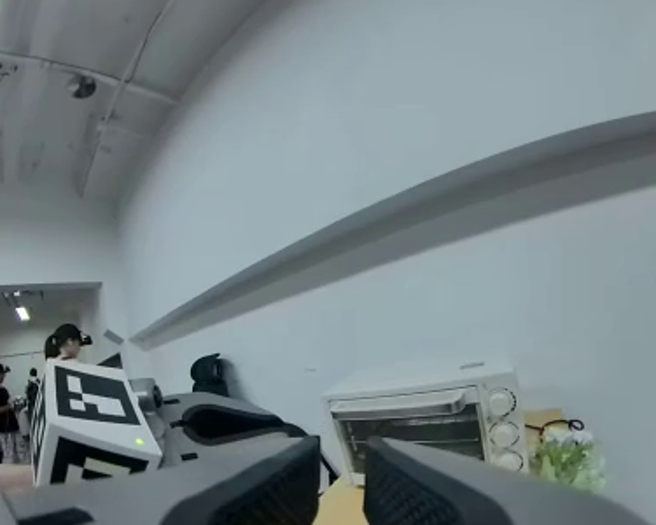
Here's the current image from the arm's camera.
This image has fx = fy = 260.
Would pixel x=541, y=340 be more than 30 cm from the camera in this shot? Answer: Yes.
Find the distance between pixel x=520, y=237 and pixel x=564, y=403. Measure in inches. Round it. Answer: 21 in.
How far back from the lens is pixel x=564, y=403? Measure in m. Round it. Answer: 0.56 m.
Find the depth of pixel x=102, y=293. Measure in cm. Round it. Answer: 243 cm.
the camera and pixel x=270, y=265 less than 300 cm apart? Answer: Yes.
